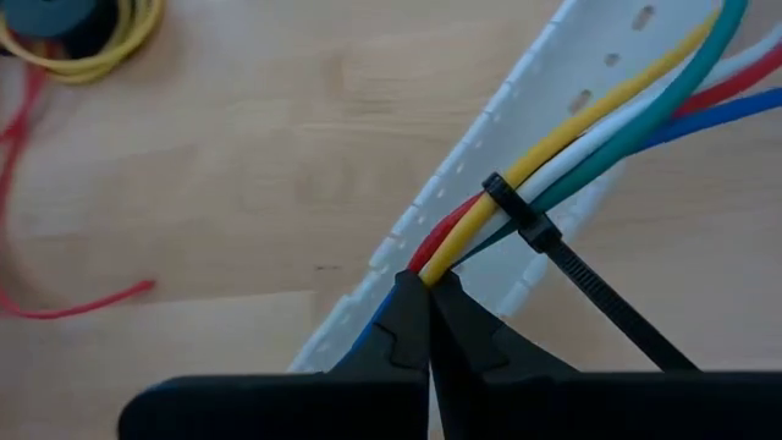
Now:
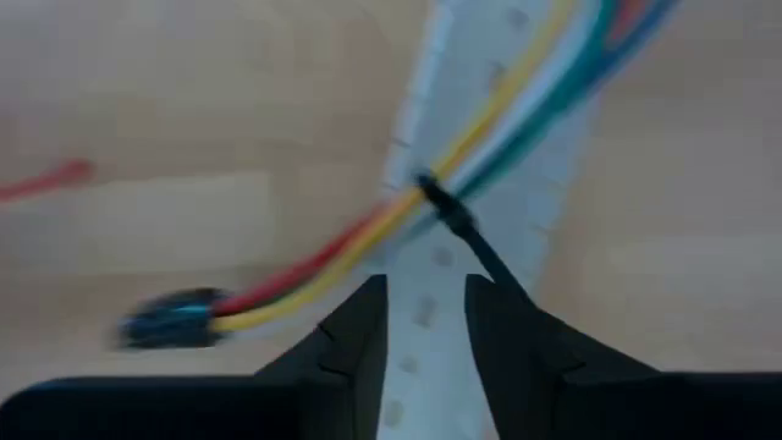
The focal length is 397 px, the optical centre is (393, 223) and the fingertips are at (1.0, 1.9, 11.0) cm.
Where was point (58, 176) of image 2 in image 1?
[129, 293]
